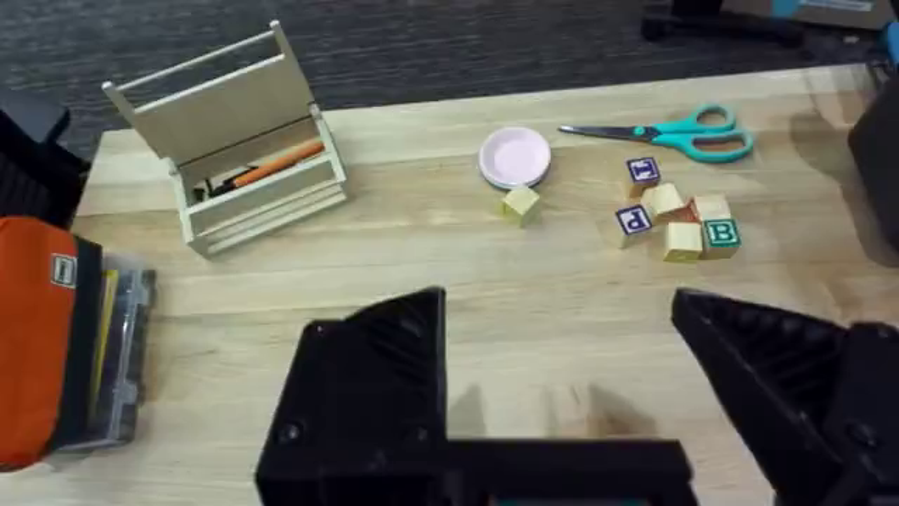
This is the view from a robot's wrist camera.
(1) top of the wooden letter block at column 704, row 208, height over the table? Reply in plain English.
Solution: The top of the wooden letter block at column 704, row 208 is 0.031 m above the table.
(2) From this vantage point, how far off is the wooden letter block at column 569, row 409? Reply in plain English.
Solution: The wooden letter block at column 569, row 409 sits 0.475 m from the camera.
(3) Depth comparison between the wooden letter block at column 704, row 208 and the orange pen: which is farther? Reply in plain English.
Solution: Of the wooden letter block at column 704, row 208 and the orange pen, the one with the larger depth is the orange pen.
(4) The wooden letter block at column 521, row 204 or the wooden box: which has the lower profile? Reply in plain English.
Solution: The one that's less tall is the wooden letter block.
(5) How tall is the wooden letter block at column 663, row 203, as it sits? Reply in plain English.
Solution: In this pose, the height of the wooden letter block at column 663, row 203 is 0.032 m.
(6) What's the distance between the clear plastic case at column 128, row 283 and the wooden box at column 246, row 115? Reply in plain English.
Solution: Between the clear plastic case at column 128, row 283 and the wooden box at column 246, row 115, the distance is 0.225 m.
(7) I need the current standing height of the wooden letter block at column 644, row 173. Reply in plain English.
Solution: The wooden letter block at column 644, row 173 stands 0.032 m high.
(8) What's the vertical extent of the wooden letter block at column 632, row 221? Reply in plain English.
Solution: In this pose, the height of the wooden letter block at column 632, row 221 is 0.031 m.
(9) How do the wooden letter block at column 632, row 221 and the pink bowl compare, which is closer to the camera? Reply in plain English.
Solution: In the comparison between the wooden letter block at column 632, row 221 and the pink bowl, the closer to the camera is the wooden letter block.
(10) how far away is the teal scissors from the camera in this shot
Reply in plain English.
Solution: The teal scissors is at a depth of 0.577 m.
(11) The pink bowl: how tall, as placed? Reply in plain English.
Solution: The pink bowl stands 0.017 m high.
